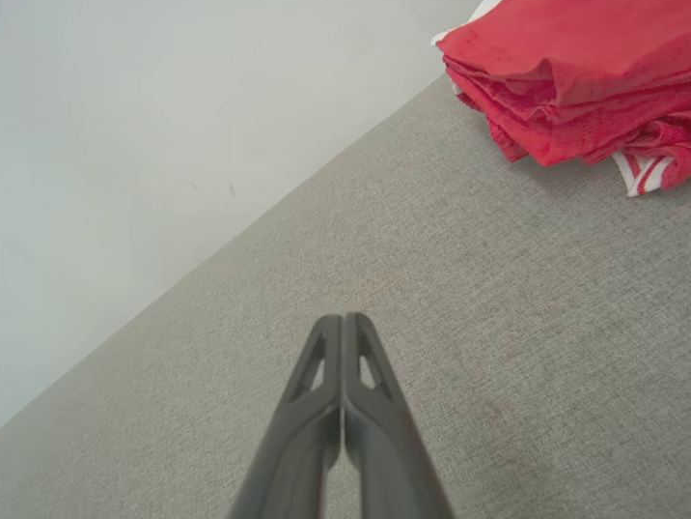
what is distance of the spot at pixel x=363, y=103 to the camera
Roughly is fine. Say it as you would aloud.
twenty-four inches
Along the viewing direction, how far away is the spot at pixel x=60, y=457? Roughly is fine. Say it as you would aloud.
fourteen inches
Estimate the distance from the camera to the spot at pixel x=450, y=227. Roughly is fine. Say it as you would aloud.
ten inches
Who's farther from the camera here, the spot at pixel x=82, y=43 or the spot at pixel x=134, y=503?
the spot at pixel x=82, y=43
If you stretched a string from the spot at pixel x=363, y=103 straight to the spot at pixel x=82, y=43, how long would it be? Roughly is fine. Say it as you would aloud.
twelve inches
